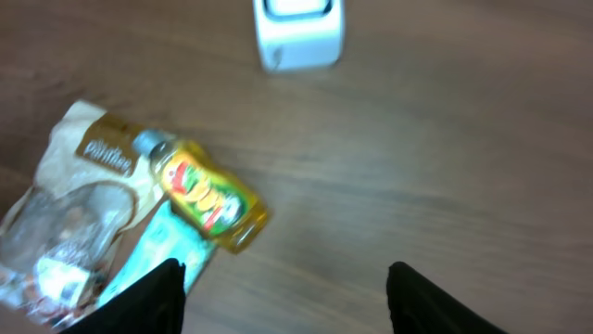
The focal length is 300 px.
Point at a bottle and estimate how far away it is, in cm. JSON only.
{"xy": [219, 204], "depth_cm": 28.4}
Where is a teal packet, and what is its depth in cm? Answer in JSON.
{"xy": [170, 240], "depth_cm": 30.0}
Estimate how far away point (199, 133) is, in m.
0.35
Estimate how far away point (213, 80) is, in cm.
36.6
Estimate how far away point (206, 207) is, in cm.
28.5
